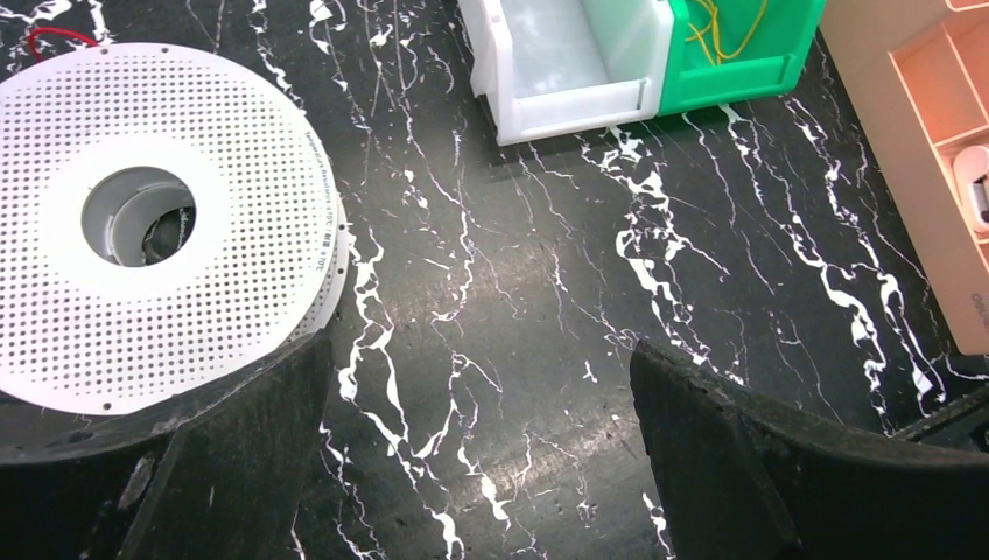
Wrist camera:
<question>Tell me the along-axis distance from the gripper's tips to the green bin at <760, 75>. Report lengths in meters.</question>
<answer>~0.274 metres</answer>
<question>Tell me the along-axis distance from the gripper's tips to the white perforated spool at <121, 335>. Report lengths in meters.</question>
<answer>~0.054 metres</answer>
<question>Tell me the along-axis distance from the gripper's tips to the white bin at <572, 55>. Report lengths in meters.</question>
<answer>~0.306 metres</answer>
<question>How much do the fingers need to go left or right to get in line with the white perforated spool at <121, 335>? Report lengths in meters.</question>
<answer>Left: 0.174 metres</answer>
